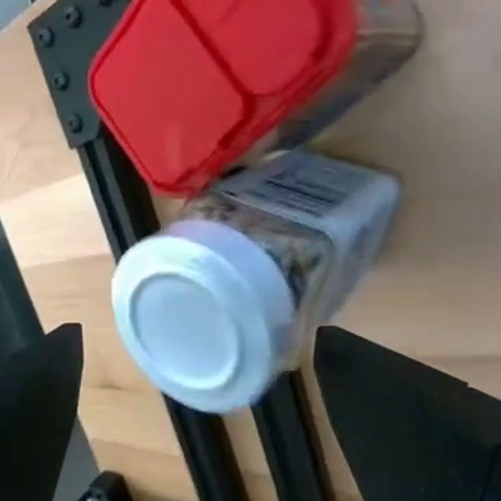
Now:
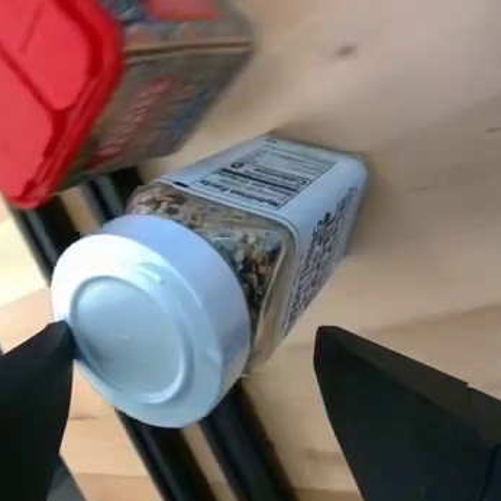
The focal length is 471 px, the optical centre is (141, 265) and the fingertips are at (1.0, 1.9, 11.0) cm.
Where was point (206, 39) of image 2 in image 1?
[396, 29]
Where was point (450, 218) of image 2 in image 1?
out of view
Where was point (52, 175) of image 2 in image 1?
[220, 162]
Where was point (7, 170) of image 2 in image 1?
[161, 153]
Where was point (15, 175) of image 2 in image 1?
[170, 161]
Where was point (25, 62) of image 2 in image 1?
[221, 36]
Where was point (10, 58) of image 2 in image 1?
[201, 29]
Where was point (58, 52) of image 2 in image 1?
[273, 29]
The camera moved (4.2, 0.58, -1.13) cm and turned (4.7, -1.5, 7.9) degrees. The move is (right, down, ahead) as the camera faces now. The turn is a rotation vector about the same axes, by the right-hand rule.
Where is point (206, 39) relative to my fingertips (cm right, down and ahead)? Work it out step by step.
In image 1: (396, 29)
Lens distortion: small
Corrected for the turn = (396, 29) rotated by (-4.7, 1.5, -7.9) degrees = (370, 40)
Disparity in x = 370 - 206 = 164 px
Pixels from centre = 370 - 141 = 229 px
Depth = (focal length × move right - pixels from centre × move ahead) / disparity = (471 × 4.2 - 229 × (-1.13)) / 164 = (1978.2 - (-258.77)) / 164 = 2236.97 / 164 = 13.6 cm
Right of the camera = (x - centre x) × depth / focal length = (206 - 141) × 13.6 / 471 = 1.9 cm
Down from the camera = (y - centre y) × depth / focal length = (39 - 265) × 13.6 / 471 = -6.5 cm
Offset = (right, down, depth) - fingertips = (1.9, -6.5, 13.6) - (1.0, 1.9, 11.0) = (0.9, -8.4, 2.6) cm
Would closing now pinch that exact spot? no
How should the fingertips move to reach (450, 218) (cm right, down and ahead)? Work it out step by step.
In image 1: out of view, so can't triangulate
Depth ≈ 14.6 cm
Right of the camera = (x - centre x) × depth / focal length = (450 - 141) × 14.6 / 471 = 9.6 cm
Down from the camera = (y - centre y) × depth / focal length = (218 - 265) × 14.6 / 471 = -1.5 cm
Offset = (right, down, depth) - fingertips = (9.6, -1.5, 14.6) - (1.0, 1.9, 11.0) = (8.6, -3.4, 3.6) cm
Would closing now pinch that exact spot? no
